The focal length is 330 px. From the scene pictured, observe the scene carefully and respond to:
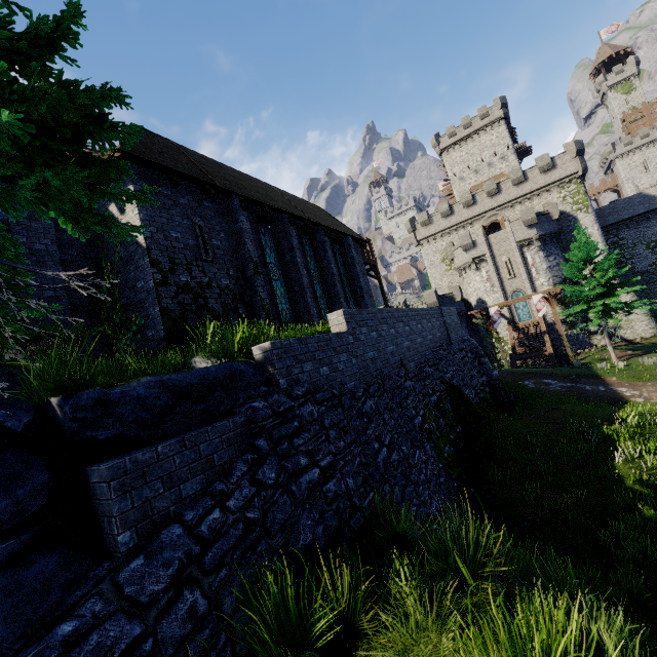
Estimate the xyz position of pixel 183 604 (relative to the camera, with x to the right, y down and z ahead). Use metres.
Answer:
(-1.56, 2.95, 3.52)

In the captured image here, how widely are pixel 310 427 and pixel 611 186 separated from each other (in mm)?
95497

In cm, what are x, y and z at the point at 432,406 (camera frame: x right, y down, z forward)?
(370, 276, 1168)

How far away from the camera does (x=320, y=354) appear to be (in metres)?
7.45

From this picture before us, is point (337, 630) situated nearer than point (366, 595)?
Yes

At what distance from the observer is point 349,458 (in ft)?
22.3

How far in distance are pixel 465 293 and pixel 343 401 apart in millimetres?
42689

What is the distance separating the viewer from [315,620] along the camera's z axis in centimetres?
355

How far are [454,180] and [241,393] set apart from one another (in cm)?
6058

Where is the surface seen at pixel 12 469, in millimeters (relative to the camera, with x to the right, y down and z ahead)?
(-3542, 1584, 3686)

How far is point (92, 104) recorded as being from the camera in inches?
171

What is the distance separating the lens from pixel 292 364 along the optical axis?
6551mm

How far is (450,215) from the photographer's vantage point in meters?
45.5

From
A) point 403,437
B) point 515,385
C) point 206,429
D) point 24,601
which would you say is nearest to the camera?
point 24,601

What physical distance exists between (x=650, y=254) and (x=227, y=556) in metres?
57.0

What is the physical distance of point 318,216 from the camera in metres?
19.5

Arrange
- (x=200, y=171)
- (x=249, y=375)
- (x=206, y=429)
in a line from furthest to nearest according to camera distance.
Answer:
(x=200, y=171) → (x=249, y=375) → (x=206, y=429)

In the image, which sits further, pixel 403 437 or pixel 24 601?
pixel 403 437

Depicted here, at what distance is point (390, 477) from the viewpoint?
761 centimetres

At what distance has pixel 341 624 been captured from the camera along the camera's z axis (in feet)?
11.8

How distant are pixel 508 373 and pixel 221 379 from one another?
79.5ft

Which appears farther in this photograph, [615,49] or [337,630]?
[615,49]

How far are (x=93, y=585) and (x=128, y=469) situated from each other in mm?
1090
